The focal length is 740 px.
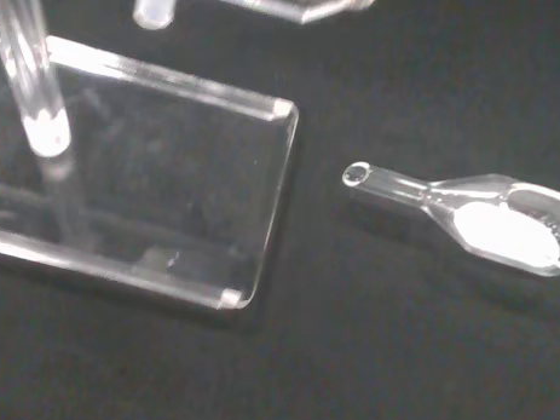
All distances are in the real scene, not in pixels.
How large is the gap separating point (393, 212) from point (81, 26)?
0.540 ft

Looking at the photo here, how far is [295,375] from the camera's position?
29.2 centimetres

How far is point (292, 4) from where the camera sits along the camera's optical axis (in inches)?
5.44

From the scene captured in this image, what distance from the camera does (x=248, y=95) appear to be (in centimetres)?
33.3

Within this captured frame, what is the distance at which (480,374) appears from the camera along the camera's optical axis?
11.99 inches

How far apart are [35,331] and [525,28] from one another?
0.889 feet

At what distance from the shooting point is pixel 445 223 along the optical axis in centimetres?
32.1

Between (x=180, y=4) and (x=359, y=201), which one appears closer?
(x=359, y=201)

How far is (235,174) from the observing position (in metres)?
0.318

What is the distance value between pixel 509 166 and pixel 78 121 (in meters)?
0.194

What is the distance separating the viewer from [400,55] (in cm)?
35.5

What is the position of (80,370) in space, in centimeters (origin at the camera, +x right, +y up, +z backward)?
(-7.5, -6.1, -27.9)

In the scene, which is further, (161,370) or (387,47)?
(387,47)

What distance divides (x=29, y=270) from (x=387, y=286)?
0.145m

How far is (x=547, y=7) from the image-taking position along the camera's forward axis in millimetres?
379

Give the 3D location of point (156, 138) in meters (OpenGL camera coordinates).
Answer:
(-0.053, 0.031, -0.318)

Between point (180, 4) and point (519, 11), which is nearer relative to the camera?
point (180, 4)
